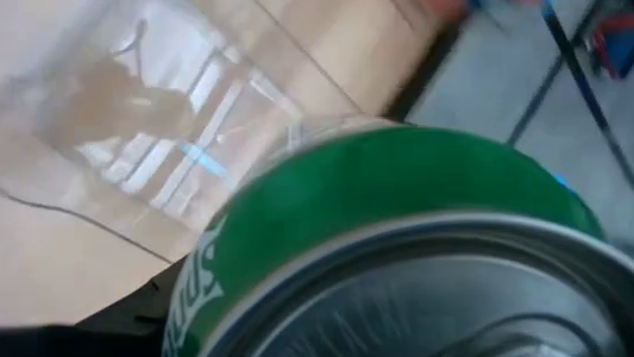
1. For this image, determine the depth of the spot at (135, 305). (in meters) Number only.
0.064
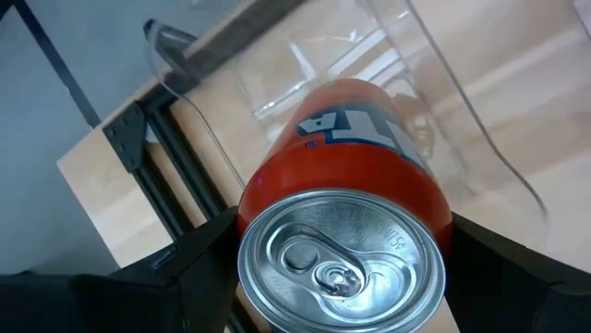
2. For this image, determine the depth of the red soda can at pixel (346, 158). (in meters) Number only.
0.074
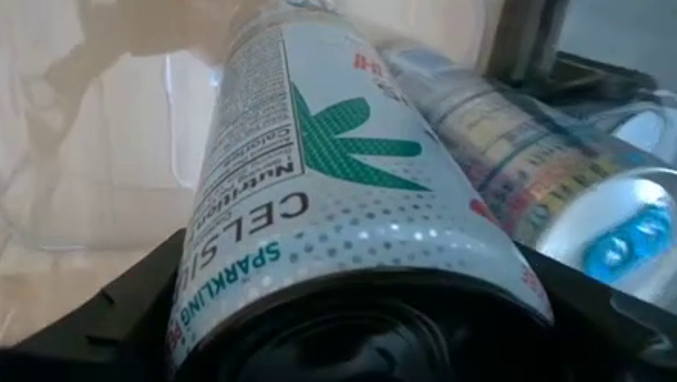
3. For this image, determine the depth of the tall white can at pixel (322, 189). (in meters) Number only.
0.075
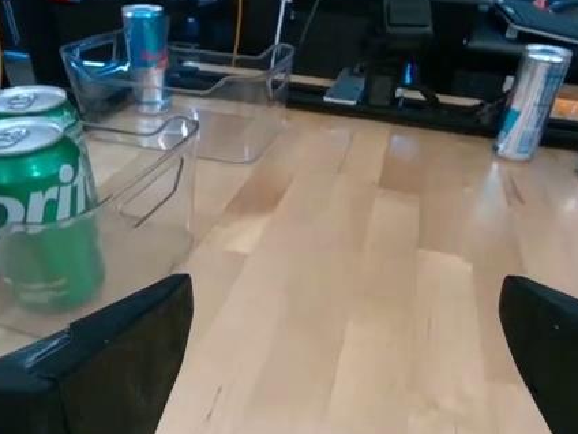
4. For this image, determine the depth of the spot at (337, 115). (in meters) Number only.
0.680
